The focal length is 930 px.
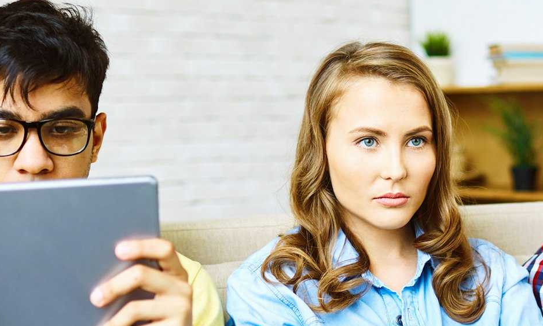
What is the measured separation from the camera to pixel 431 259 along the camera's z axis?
1.42 meters

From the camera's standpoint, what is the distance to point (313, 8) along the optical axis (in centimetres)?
433

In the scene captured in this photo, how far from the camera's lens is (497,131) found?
379 cm

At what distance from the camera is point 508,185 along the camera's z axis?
3918 mm

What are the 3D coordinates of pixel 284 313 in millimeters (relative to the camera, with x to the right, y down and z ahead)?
(19, 215, 1323)

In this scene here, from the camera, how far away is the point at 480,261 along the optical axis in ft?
4.73

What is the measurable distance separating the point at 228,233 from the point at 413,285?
41 centimetres

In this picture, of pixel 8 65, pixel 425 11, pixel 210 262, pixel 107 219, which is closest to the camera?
pixel 107 219

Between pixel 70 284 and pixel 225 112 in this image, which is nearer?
pixel 70 284

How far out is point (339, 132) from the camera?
140 centimetres

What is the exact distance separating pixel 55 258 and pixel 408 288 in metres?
0.61

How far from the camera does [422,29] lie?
454 cm

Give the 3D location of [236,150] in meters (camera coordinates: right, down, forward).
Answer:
(-0.15, -0.05, 4.13)

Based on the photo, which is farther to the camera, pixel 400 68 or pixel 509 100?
pixel 509 100

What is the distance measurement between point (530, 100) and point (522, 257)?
2166mm

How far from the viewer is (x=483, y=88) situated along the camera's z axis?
12.2 ft

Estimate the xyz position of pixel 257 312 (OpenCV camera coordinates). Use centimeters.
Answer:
(-2, 21, 133)

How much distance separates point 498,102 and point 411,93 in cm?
246

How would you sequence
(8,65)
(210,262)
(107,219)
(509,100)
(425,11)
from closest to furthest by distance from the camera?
(107,219) < (8,65) < (210,262) < (509,100) < (425,11)

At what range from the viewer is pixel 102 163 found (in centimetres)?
378

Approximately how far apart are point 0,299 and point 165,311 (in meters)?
0.16

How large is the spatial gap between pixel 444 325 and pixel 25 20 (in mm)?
738
